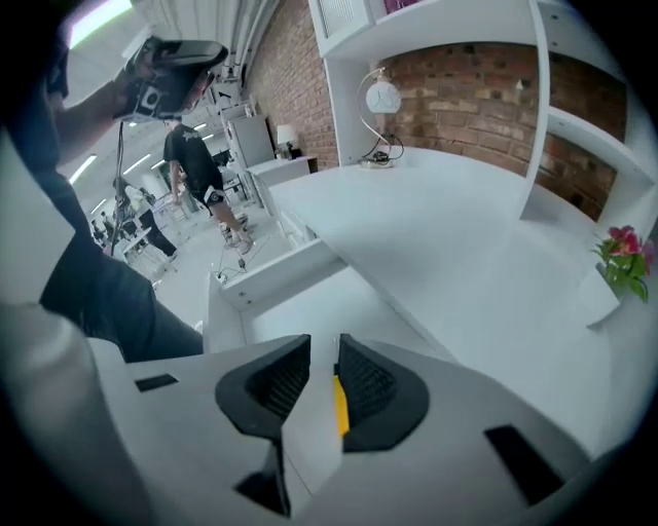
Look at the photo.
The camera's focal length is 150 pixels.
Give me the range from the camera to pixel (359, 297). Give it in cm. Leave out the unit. 31.0
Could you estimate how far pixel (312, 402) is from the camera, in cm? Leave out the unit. 18.8
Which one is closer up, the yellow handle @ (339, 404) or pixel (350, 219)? yellow handle @ (339, 404)
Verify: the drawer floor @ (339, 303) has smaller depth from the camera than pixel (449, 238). nope
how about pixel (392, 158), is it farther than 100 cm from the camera nope
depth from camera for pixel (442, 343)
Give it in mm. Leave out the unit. 117
